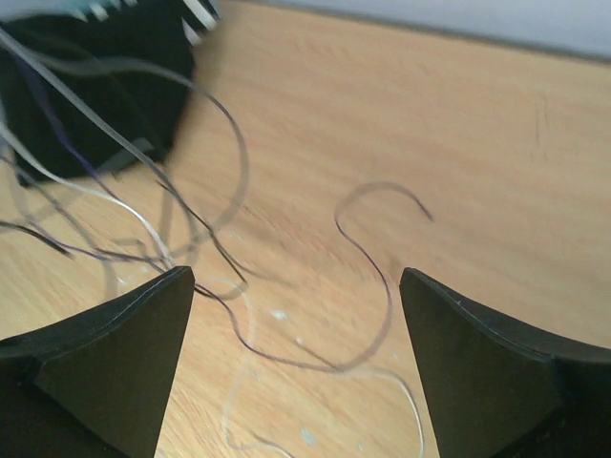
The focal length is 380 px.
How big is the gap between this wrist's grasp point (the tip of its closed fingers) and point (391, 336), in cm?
23.9

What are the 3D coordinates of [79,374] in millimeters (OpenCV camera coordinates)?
(-45, 28, 73)

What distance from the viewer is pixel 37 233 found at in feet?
1.702

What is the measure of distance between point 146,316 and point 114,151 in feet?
1.657

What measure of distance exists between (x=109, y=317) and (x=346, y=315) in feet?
0.999

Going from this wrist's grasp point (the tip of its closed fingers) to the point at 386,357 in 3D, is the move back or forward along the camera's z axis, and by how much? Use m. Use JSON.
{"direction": "forward", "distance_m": 0.200}

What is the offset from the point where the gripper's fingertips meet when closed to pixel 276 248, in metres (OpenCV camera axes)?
(-0.030, 0.002, 0.279)

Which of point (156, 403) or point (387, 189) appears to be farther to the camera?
point (387, 189)

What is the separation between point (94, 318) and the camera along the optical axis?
0.089 meters

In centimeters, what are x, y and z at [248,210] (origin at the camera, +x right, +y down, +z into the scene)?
(-7.2, -2.6, 46.1)

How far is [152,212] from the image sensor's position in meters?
0.492

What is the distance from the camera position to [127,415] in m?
0.094

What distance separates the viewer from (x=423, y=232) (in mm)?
400

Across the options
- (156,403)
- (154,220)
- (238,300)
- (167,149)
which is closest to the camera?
(156,403)

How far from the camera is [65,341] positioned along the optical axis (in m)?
0.074

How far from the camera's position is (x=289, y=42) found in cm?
59.8

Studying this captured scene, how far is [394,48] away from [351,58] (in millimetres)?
63

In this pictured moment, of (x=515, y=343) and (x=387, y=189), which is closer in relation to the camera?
(x=515, y=343)

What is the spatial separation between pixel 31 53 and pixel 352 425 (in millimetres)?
608

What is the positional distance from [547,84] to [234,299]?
45.5cm

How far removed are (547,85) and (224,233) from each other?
433mm

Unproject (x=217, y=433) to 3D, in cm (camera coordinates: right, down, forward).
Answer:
(-8.5, 18.9, 34.8)

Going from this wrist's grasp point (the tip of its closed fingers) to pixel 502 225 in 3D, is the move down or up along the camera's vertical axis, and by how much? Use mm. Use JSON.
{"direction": "up", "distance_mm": 24}

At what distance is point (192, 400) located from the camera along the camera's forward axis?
0.366m

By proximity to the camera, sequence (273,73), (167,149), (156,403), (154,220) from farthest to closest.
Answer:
(273,73), (167,149), (154,220), (156,403)

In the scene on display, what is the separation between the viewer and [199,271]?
1.425 feet

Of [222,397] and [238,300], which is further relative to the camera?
[238,300]
